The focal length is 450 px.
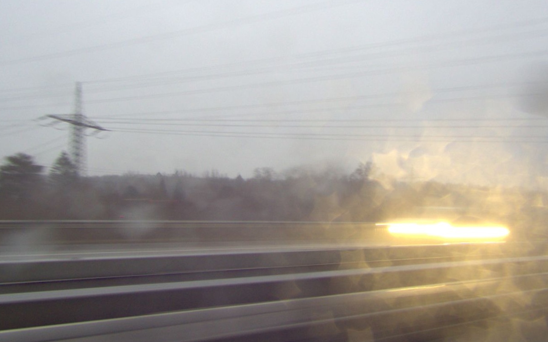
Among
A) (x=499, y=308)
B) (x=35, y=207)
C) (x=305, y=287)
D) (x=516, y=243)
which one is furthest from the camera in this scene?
(x=35, y=207)

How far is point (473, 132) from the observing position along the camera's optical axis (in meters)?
6.24

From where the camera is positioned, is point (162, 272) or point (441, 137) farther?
point (441, 137)

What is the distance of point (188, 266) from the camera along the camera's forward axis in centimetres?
424

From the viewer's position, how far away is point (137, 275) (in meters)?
4.10

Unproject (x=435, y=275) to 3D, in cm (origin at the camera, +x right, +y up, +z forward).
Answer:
(151, -95, 421)

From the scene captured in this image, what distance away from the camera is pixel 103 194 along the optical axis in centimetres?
1991

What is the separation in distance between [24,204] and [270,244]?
16.8 m

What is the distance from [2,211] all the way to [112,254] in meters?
16.8

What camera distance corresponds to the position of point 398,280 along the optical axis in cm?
392

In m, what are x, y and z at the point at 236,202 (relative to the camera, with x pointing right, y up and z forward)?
(-2.16, -1.78, 25.62)

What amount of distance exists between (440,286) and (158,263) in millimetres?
4149

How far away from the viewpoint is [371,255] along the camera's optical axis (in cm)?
556

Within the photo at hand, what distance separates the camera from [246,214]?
76.2 ft

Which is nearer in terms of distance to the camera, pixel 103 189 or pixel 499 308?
pixel 499 308

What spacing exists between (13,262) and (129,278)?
1.04m

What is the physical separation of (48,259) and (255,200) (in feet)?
69.4

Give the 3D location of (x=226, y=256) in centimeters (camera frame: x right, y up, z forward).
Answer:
(-47, -82, 436)

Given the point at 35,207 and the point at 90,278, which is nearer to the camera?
the point at 90,278

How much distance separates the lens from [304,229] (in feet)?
81.4

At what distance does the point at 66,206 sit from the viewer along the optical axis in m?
18.6

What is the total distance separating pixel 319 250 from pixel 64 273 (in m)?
2.71

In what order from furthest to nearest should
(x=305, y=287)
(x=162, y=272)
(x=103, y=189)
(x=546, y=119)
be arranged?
(x=103, y=189), (x=546, y=119), (x=162, y=272), (x=305, y=287)
